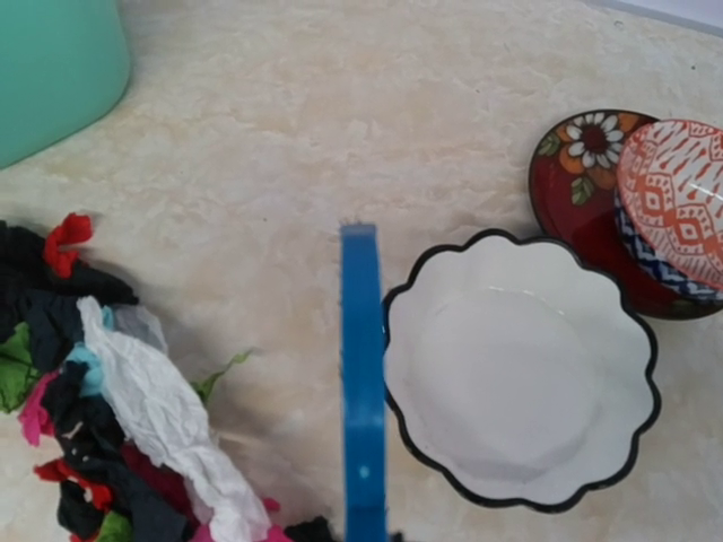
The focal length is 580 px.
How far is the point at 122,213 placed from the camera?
0.348m

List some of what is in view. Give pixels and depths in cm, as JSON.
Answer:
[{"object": "blue brush", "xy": [362, 373], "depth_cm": 10.1}]

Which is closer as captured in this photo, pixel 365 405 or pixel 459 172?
pixel 365 405

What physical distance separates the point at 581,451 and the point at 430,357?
0.303ft

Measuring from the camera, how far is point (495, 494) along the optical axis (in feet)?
0.795

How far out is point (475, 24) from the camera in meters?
0.443

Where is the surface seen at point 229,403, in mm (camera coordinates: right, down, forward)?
(-66, 70, 295)

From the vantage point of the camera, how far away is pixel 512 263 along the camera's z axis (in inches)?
11.98

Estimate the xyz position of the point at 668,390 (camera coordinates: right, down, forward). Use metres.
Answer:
(0.180, 0.068, 0.304)

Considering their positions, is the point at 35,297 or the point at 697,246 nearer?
the point at 35,297

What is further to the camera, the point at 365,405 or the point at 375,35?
the point at 375,35

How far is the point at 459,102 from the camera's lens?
400mm

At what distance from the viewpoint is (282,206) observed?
1.161 feet

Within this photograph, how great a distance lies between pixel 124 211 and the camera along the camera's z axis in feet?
1.143

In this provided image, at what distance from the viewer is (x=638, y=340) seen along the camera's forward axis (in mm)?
274

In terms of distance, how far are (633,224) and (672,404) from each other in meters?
0.109

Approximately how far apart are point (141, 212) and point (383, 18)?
247 millimetres

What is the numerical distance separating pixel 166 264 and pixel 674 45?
45.3 centimetres
